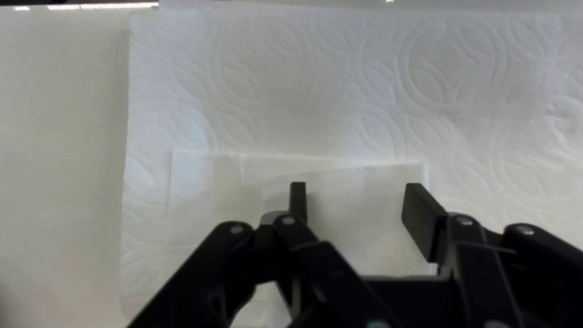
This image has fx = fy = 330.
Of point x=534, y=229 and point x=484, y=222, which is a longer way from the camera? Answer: Point x=484, y=222
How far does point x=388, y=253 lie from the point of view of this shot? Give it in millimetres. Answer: Roughly 182 millimetres
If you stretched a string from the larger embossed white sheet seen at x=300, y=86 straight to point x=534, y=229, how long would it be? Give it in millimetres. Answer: Roughly 125 millimetres
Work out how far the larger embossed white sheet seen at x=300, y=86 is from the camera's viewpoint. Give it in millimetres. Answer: Roughly 186 millimetres
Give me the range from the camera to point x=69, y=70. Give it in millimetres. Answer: Roughly 196 millimetres
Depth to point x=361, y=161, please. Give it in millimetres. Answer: Roughly 184 millimetres
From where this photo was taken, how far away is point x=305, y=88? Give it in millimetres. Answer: Roughly 186 millimetres
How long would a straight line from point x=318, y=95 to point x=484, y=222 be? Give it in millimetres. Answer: Roughly 114 millimetres
